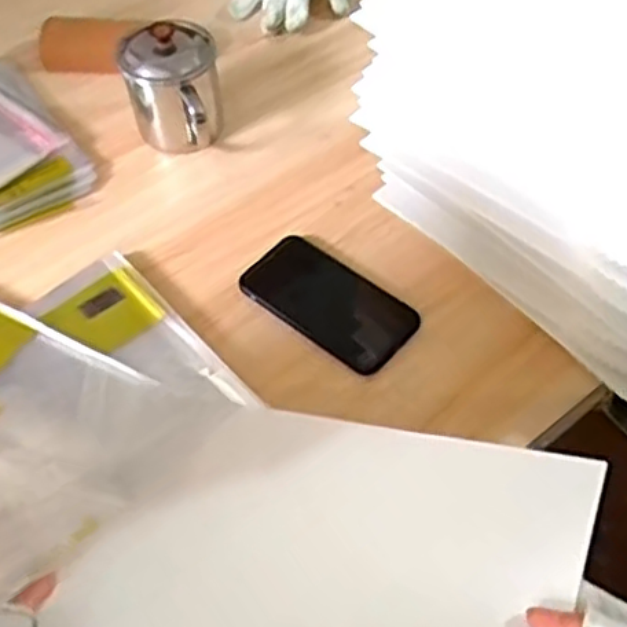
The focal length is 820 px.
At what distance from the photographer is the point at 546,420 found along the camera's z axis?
62.3 centimetres

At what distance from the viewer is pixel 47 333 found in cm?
67.6

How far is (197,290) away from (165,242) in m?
0.060

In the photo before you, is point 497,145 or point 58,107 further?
point 58,107

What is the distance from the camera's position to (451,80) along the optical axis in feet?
1.794

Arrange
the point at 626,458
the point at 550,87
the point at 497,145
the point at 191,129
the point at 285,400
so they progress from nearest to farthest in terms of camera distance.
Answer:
the point at 550,87, the point at 497,145, the point at 285,400, the point at 191,129, the point at 626,458

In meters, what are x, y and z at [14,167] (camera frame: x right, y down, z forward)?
(-0.277, -0.135, 0.780)

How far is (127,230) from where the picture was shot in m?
0.744

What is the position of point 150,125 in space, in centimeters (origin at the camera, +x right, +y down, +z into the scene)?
(-15.3, -17.7, 78.9)

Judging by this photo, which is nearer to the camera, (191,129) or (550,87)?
(550,87)

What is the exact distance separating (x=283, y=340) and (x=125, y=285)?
0.471 feet

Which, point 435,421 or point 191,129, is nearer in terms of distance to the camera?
point 435,421

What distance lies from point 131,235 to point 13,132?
169mm

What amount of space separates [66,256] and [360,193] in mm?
268

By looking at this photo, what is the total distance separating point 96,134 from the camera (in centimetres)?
81.2

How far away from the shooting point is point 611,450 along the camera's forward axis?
93.6 centimetres

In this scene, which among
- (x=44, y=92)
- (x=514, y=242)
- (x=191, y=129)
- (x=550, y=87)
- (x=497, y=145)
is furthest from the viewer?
(x=44, y=92)

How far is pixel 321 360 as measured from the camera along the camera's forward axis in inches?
26.30

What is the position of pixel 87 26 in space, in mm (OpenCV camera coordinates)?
(-235, -298, 879)

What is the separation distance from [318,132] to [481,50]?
31.9cm

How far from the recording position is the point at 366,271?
0.711 metres

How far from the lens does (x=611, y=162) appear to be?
475 mm

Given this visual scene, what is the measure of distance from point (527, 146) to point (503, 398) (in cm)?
20.5
